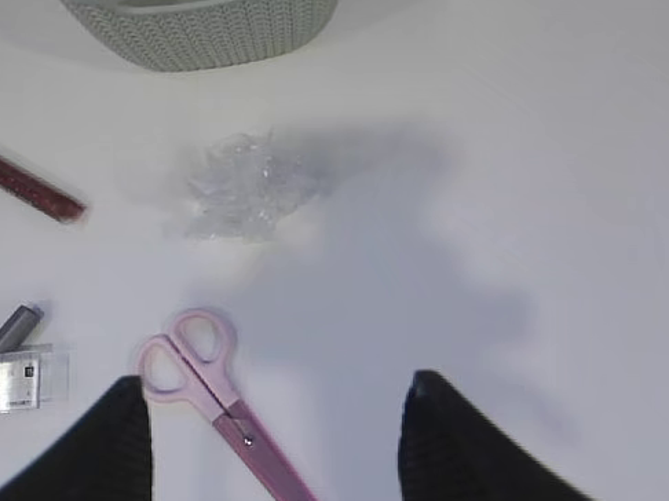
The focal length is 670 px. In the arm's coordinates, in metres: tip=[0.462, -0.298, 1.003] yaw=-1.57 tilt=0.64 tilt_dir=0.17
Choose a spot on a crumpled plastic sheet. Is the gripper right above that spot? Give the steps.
Crumpled plastic sheet: at (241, 187)
Spot straight below the gripper: (319, 391)
Offset right in the picture ≈ -0.041 m
Offset up in the picture ≈ 0.109 m
Picture right, in the arm's axes = (cos(yaw), sin(yaw)) = (cos(-1.57), sin(-1.57)) = (0.001, -1.000)
Picture up, in the arm's axes = (-sin(yaw), cos(yaw)) = (1.000, 0.001)
Move = offset right * picture right + offset up * picture up = -0.041 * (0.001, -1.000) + 0.109 * (1.000, 0.001) = (0.109, 0.041) m
New position = tip + move = (0.462, -0.298) + (0.109, 0.041) = (0.571, -0.257) m
Length of the move = sqrt(0.109^2 + 0.041^2) = 0.116 m
Lined up (within 0.02 m)? 0.116 >= 0.02, so no
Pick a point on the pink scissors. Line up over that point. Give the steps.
Pink scissors: at (231, 419)
Spot straight below the gripper: (319, 391)
Offset right in the picture ≈ -0.043 m
Offset up in the picture ≈ -0.013 m
Picture right, in the arm's axes = (cos(yaw), sin(yaw)) = (cos(-1.57), sin(-1.57)) = (0.001, -1.000)
Picture up, in the arm's axes = (-sin(yaw), cos(yaw)) = (1.000, 0.001)
Move = offset right * picture right + offset up * picture up = -0.043 * (0.001, -1.000) + (-0.013) * (1.000, 0.001) = (-0.013, 0.043) m
New position = tip + move = (0.462, -0.298) + (-0.013, 0.043) = (0.449, -0.255) m
Length of the move = sqrt((-0.013)^2 + 0.043^2) = 0.045 m
Lined up to begin with (within 0.02 m)? 0.045 >= 0.02, so no
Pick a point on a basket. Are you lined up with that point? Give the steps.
Basket: at (194, 8)
Spot straight below the gripper: (319, 391)
Offset right in the picture ≈ -0.052 m
Offset up in the picture ≈ 0.175 m
Picture right, in the arm's axes = (cos(yaw), sin(yaw)) = (cos(-1.57), sin(-1.57)) = (0.001, -1.000)
Picture up, in the arm's axes = (-sin(yaw), cos(yaw)) = (1.000, 0.001)
Move = offset right * picture right + offset up * picture up = -0.052 * (0.001, -1.000) + 0.175 * (1.000, 0.001) = (0.175, 0.052) m
New position = tip + move = (0.462, -0.298) + (0.175, 0.052) = (0.637, -0.246) m
Length of the move = sqrt(0.175^2 + 0.052^2) = 0.183 m
Lined up (within 0.02 m)? 0.183 >= 0.02, so no
